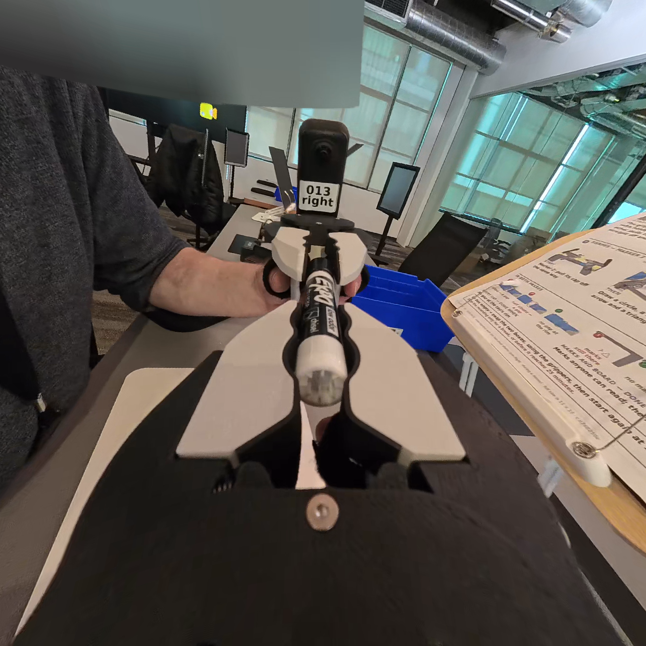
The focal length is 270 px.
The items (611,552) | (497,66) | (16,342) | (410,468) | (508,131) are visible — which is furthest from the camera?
(508,131)

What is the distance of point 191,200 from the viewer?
1.956m

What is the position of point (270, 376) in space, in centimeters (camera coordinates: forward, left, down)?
(8.4, 1.6, 1.7)

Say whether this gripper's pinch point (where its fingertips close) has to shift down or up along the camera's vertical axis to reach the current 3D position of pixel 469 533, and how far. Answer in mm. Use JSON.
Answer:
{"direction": "down", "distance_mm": 45}

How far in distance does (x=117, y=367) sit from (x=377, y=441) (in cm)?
41.0

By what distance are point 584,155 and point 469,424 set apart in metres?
7.328

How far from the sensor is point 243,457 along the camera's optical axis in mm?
63

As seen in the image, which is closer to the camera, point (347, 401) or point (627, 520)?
point (347, 401)

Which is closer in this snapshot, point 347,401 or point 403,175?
point 347,401

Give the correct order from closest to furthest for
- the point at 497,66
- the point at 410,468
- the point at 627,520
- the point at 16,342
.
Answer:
the point at 410,468 < the point at 627,520 < the point at 16,342 < the point at 497,66

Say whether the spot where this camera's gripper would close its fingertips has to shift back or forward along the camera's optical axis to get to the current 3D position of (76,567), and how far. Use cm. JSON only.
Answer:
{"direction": "back", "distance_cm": 9.9}

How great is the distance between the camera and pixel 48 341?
0.802 feet

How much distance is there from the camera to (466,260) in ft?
15.209

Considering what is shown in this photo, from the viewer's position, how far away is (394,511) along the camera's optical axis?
50 mm

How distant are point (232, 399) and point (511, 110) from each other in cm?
647.7

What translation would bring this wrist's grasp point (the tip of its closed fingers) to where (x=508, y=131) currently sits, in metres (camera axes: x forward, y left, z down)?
(4.564, -3.225, -3.315)

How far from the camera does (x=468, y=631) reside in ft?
0.124

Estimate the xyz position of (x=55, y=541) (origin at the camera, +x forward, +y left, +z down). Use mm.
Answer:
(209, 206, 169)

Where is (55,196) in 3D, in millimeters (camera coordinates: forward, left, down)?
(233, 229, -108)

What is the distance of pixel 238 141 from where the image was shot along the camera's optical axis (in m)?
2.747

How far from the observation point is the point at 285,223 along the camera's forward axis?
0.844ft

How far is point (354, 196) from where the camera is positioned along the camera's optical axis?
16.325 ft

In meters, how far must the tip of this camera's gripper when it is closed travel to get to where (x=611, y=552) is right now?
0.477

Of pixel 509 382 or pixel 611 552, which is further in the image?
pixel 611 552

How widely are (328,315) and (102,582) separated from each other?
8.7 centimetres

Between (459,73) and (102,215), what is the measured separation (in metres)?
5.863

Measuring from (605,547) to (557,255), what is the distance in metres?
0.361
